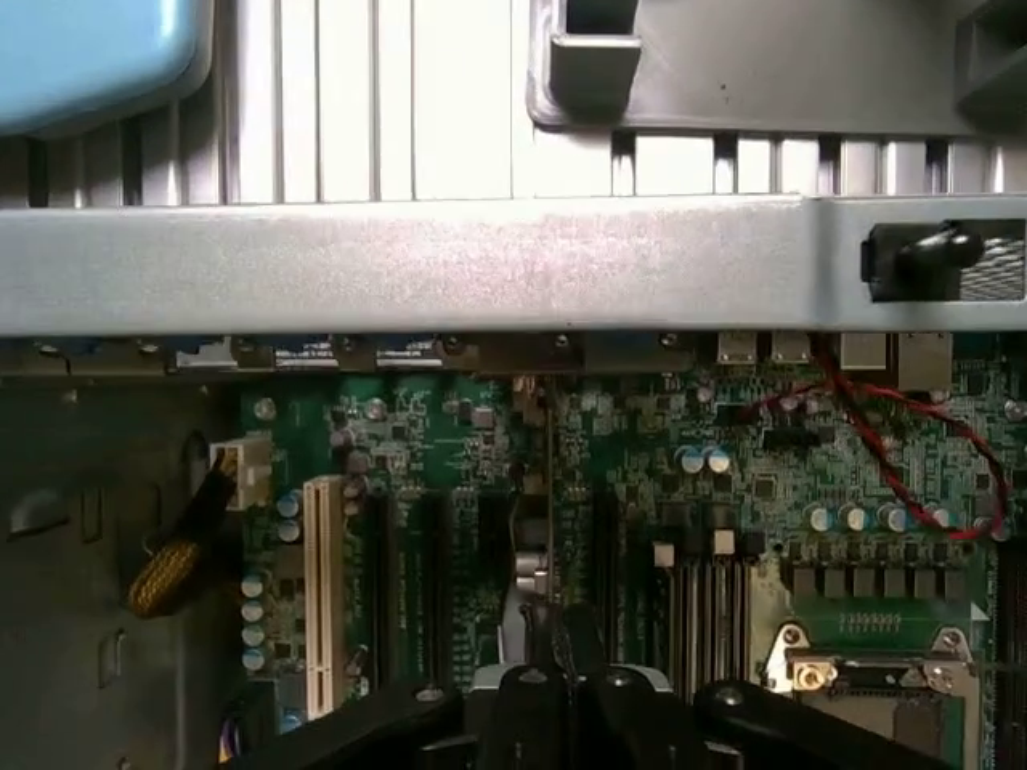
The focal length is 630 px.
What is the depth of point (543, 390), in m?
0.227
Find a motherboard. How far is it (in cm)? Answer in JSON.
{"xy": [722, 512], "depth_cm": 22.4}
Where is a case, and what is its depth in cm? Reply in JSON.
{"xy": [483, 263], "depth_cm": 7.9}
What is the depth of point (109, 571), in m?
0.179
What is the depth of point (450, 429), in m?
0.234
